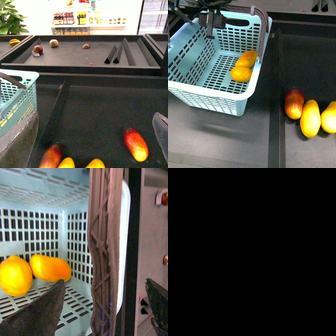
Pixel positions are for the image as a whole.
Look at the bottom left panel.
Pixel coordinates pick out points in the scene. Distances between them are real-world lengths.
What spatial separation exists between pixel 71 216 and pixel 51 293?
31.4 cm

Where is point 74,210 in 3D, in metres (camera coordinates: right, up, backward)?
(-0.025, 0.106, -0.359)

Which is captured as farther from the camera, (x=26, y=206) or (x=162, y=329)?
(x=26, y=206)

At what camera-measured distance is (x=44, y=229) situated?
0.363 meters

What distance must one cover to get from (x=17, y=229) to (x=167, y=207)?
95.2cm

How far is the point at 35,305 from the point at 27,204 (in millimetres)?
307

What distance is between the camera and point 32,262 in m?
0.325

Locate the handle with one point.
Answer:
(105, 256)

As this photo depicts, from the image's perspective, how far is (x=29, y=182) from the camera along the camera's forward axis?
22.5 centimetres

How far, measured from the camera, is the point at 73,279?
396 mm

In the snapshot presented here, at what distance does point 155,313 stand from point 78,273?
306 millimetres

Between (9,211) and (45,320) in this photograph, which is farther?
(9,211)

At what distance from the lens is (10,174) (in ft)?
0.658

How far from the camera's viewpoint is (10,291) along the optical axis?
29.2 centimetres

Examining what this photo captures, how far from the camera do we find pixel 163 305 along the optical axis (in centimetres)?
7.6

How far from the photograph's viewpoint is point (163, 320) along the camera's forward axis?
0.250 feet

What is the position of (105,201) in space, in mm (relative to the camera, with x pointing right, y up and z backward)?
(13, 30, -84)

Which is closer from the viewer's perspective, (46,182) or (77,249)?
(46,182)
